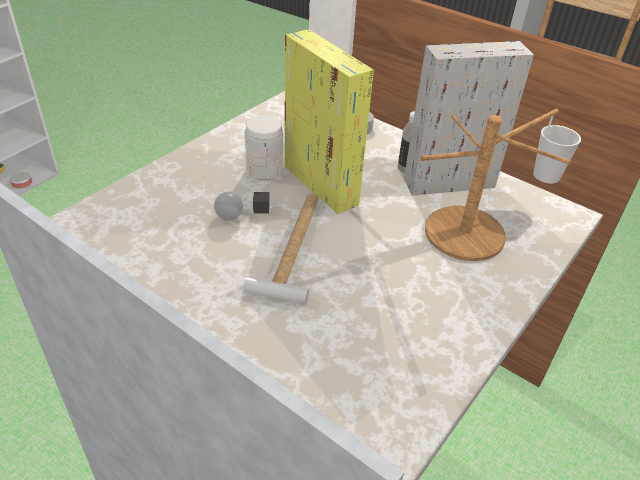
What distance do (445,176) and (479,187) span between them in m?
0.169

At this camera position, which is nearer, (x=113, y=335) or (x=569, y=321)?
(x=113, y=335)

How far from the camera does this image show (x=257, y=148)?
1.245 meters

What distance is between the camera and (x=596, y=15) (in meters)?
3.194

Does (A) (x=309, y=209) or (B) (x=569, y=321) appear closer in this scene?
(A) (x=309, y=209)

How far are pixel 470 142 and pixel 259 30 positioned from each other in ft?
10.448

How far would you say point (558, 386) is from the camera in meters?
2.028

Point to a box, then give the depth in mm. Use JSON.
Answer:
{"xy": [326, 118], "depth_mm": 1132}

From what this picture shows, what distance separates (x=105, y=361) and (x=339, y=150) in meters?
0.569

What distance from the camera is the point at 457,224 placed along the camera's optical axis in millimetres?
1197

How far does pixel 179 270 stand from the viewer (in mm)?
1088

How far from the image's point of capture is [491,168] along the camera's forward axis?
1.279m

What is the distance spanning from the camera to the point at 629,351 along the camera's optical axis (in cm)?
215.3

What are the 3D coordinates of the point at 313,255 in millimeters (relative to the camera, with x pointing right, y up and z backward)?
(-12, -29, -1133)

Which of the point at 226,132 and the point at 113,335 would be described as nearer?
the point at 113,335

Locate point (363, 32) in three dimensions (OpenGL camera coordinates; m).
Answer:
(0.124, 0.593, -1.743)

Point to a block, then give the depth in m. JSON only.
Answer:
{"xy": [261, 203], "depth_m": 1.200}

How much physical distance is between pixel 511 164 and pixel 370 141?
0.459 meters

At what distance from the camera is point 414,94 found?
174.1cm
